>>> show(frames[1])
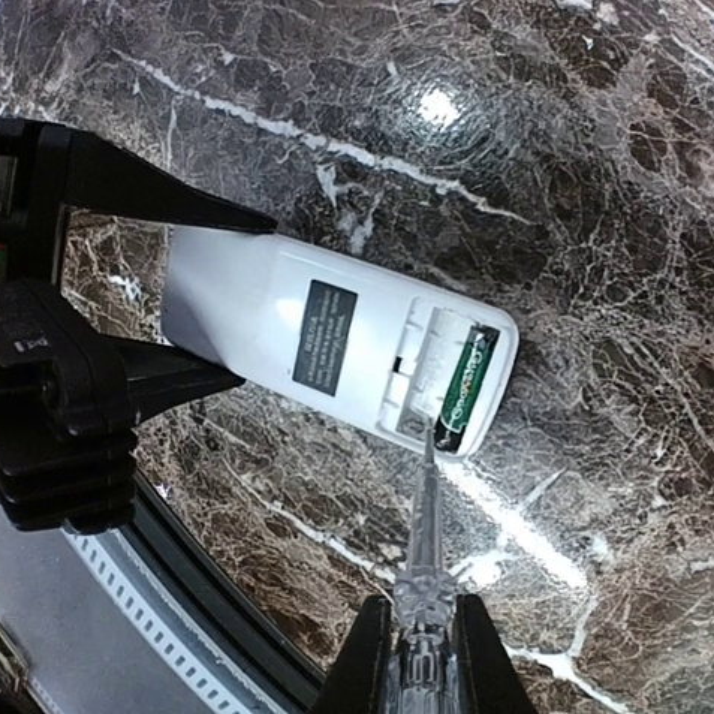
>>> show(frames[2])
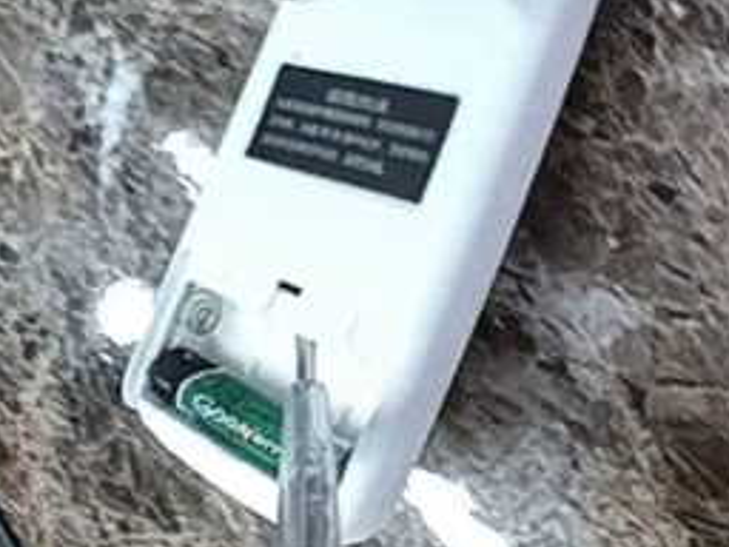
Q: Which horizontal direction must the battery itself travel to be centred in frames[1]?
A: left
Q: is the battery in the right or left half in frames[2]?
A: left
